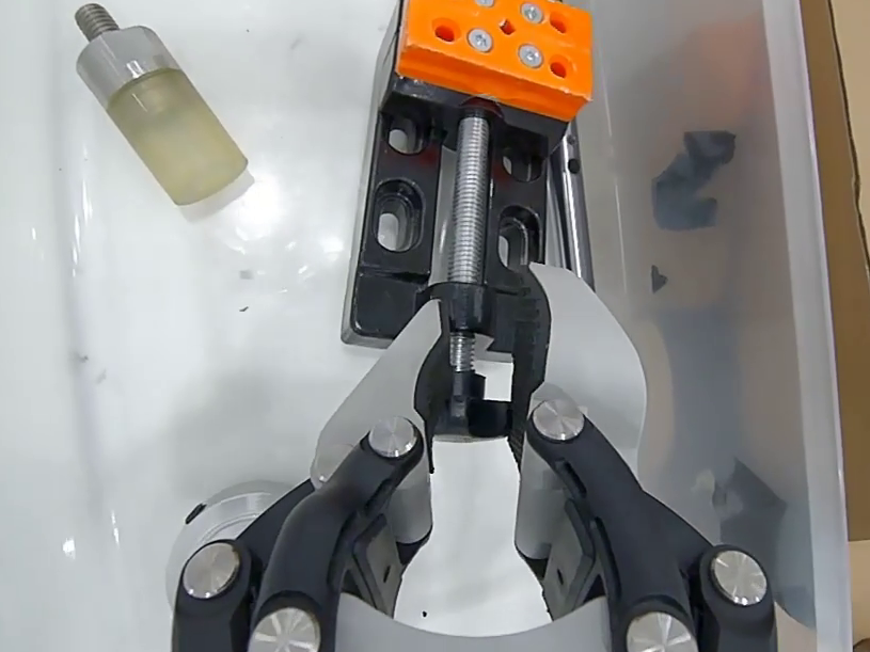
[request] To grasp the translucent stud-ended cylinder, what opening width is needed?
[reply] The translucent stud-ended cylinder is approximately 24 mm in width.
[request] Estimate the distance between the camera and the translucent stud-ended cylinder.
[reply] The translucent stud-ended cylinder sits 144 mm from the camera.
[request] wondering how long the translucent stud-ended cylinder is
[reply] Lengthwise, the translucent stud-ended cylinder comes in at around 64 mm.
